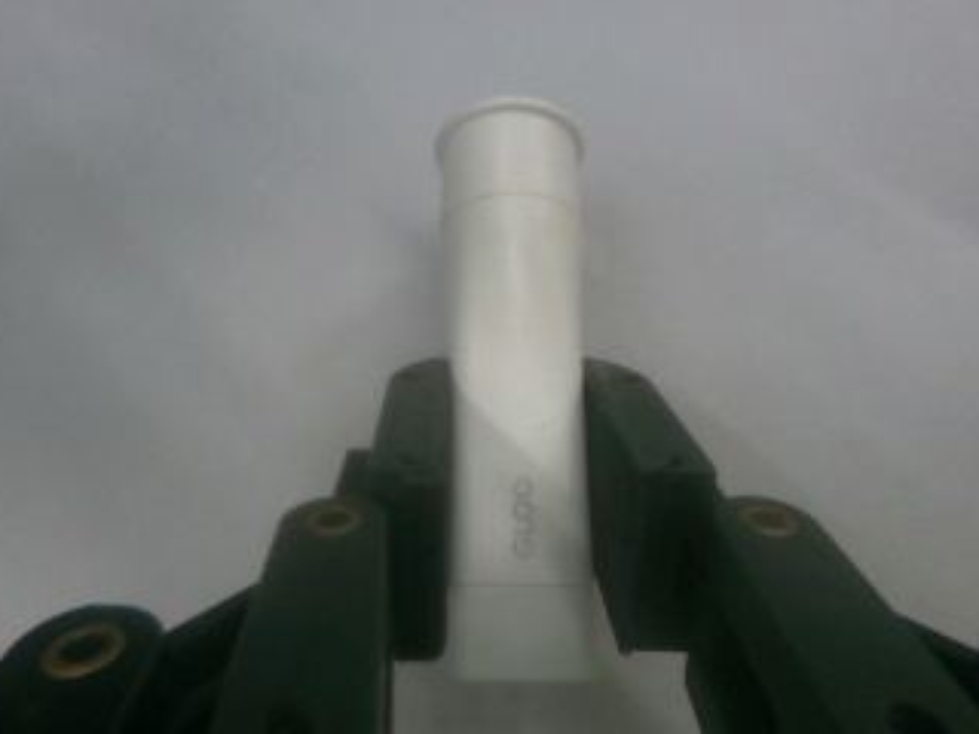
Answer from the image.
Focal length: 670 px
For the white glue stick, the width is 1.6 centimetres.
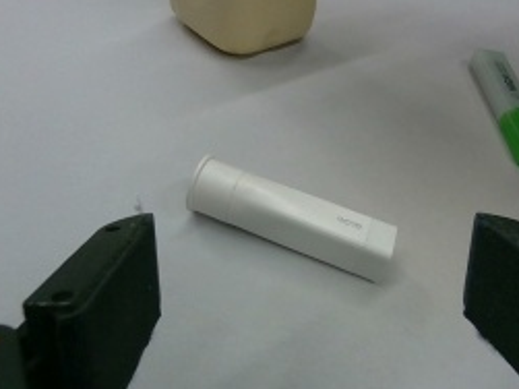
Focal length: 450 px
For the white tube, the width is 2.4 centimetres.
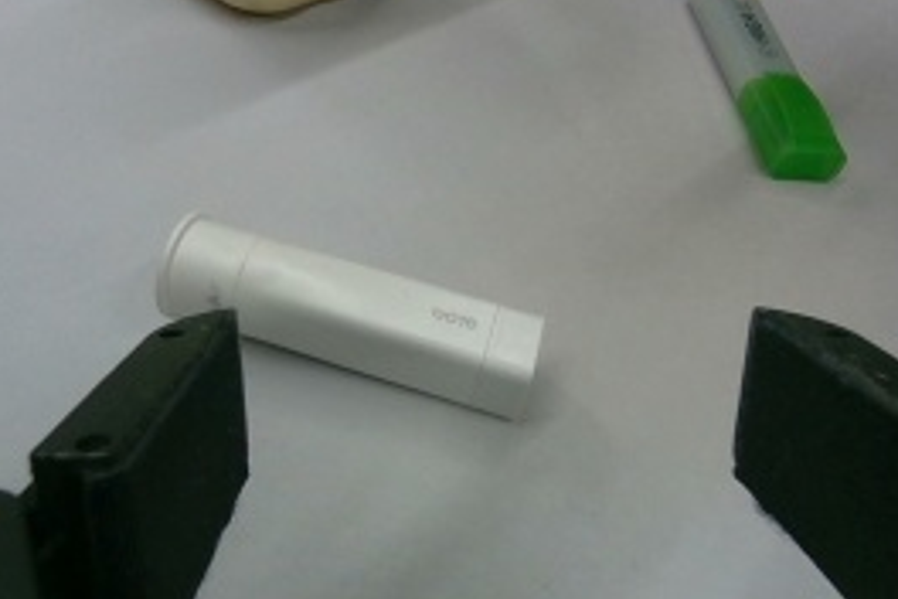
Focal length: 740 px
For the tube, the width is 2.4 centimetres.
